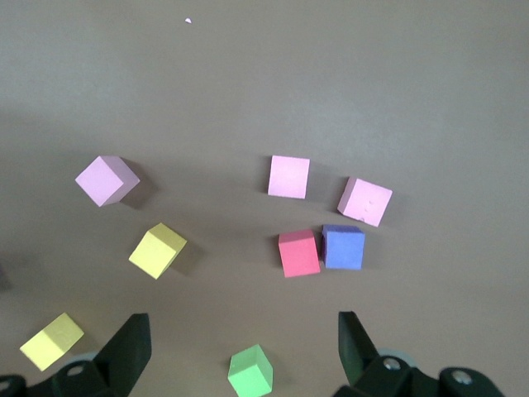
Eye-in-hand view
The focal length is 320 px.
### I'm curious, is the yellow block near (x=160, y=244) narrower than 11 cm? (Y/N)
Y.

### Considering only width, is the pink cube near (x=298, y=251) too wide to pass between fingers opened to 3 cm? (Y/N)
Y.

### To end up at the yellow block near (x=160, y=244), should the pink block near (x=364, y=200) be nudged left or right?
Left.

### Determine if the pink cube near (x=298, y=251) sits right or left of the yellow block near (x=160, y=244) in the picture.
Right.

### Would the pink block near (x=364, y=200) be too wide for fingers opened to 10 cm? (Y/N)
N.

